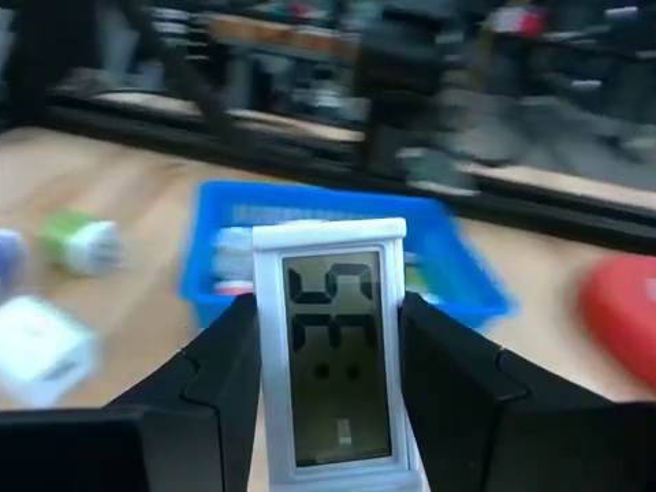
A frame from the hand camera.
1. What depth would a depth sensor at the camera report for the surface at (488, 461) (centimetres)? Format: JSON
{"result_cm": 6.5}
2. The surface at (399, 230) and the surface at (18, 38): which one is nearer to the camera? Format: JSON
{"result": "surface at (399, 230)"}
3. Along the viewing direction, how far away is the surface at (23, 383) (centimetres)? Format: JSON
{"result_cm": 17.3}
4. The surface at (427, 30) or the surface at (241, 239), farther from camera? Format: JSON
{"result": "surface at (427, 30)"}
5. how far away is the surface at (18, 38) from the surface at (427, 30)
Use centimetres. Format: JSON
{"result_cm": 36.3}
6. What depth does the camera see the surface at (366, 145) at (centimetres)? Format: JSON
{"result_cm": 40.0}
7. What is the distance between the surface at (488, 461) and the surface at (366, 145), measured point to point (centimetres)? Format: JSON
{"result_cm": 35.5}
